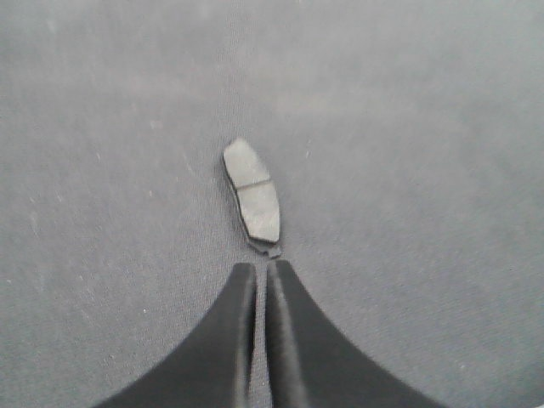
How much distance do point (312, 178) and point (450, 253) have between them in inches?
5.26

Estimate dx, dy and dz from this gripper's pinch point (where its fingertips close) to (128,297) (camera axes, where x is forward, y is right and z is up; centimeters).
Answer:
(18.8, -9.7, -5.1)

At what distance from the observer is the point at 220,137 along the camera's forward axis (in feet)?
1.287

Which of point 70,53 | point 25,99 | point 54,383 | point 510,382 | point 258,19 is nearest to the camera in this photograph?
point 54,383

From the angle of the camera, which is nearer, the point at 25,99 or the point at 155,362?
the point at 155,362

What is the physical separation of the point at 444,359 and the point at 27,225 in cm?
33.1

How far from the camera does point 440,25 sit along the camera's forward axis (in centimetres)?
51.8

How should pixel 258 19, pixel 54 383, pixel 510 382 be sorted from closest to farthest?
pixel 54 383 → pixel 510 382 → pixel 258 19

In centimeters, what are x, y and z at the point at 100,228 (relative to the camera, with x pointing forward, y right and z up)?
(33.3, -12.7, -3.4)

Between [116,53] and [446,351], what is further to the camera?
[116,53]

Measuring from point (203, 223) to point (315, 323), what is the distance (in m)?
0.267

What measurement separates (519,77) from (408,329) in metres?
0.339

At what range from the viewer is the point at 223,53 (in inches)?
17.69

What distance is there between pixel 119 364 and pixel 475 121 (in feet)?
1.315

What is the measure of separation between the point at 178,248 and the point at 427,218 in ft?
0.716

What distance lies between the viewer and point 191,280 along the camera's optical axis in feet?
1.051

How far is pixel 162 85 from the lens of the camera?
0.417 meters

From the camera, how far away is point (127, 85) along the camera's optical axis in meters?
0.411

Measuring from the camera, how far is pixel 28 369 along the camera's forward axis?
0.277 m

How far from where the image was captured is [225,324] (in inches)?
3.30

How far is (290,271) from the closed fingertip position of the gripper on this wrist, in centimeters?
1.7

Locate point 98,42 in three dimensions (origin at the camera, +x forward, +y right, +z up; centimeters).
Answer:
(43.6, -16.8, 14.8)

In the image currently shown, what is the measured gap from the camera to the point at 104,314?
0.300 meters

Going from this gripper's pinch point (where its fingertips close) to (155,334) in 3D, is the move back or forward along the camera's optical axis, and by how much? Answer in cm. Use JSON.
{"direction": "forward", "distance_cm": 17.7}

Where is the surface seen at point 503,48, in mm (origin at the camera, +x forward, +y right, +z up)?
(510, 291, 166)

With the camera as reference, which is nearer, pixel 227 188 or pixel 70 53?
pixel 227 188

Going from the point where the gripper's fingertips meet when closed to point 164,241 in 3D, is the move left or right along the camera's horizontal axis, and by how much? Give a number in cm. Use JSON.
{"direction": "left", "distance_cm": 7.7}
